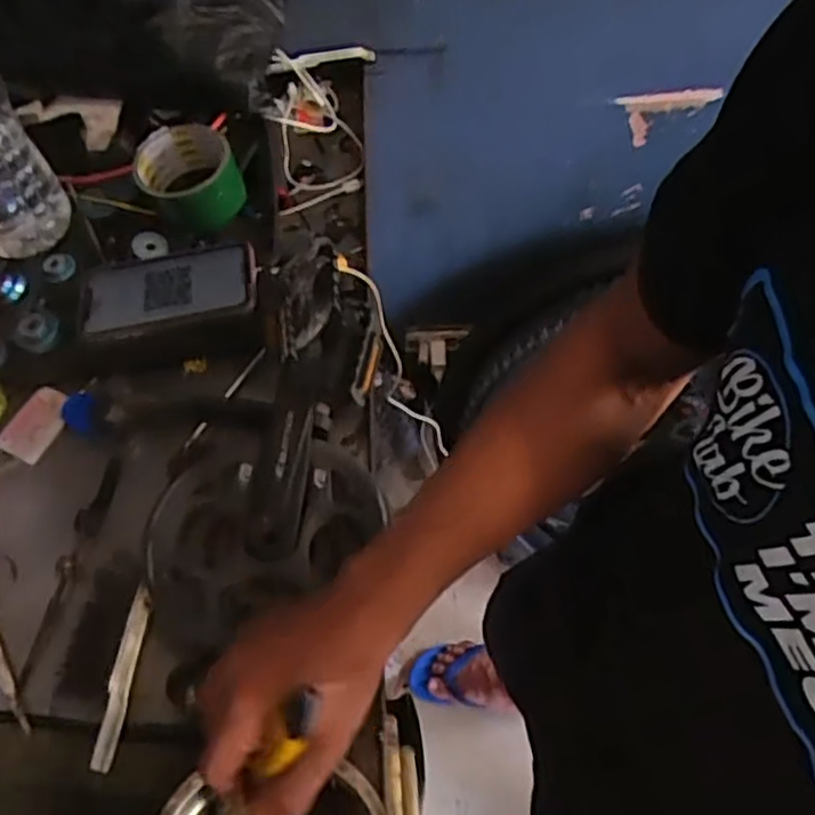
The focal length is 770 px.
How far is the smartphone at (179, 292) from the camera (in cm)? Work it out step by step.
Opposite edges: (80, 306), (256, 275)
Real size across the line of sight ≈ 15.5 cm
Apparent size = sqrt((256 - 80)^2 + (306 - 275)^2) = 179 px
Depth = focal length * real size / apparent size = 770 * 15.5 / 179 = 66.7 cm
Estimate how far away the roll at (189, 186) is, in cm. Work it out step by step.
Opposite edges: (134, 179), (243, 180)
Real size across the line of sight ≈ 9.9 cm
Apparent size = sqrt((243 - 134)^2 + (180 - 179)^2) = 109 px
Depth = focal length * real size / apparent size = 770 * 9.9 / 109 = 69.9 cm
